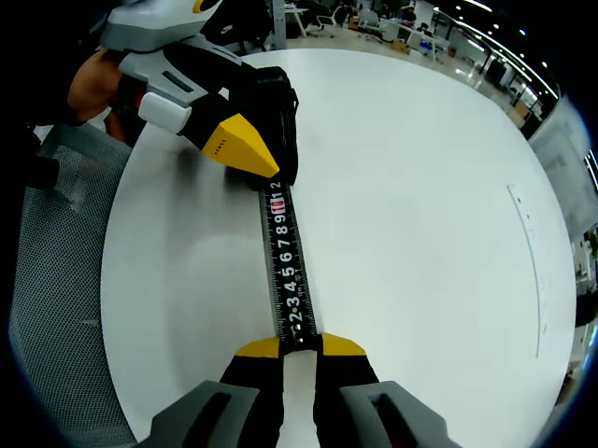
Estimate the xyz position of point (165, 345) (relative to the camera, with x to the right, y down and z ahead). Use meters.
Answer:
(-0.111, 0.090, 0.116)

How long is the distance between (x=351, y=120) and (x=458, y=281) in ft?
0.651

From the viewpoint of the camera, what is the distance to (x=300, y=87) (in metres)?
0.212

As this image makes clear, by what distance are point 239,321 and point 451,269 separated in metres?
0.182

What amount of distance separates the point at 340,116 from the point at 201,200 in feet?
0.565

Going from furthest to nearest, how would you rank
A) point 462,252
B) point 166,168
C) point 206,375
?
point 166,168 → point 462,252 → point 206,375

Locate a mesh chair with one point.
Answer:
[56,308]

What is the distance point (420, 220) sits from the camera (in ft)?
0.499

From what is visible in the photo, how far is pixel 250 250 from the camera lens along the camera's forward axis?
143 mm

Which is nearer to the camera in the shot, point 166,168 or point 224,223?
point 224,223

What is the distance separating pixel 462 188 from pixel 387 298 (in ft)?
0.535

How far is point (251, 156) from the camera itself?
0.109 m

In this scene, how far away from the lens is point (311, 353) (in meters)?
0.119

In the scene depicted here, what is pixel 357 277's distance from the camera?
0.137m

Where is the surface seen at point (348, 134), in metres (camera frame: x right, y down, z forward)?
(0.049, -0.105, 0.181)

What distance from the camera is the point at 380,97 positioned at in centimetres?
21.1

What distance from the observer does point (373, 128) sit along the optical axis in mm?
186
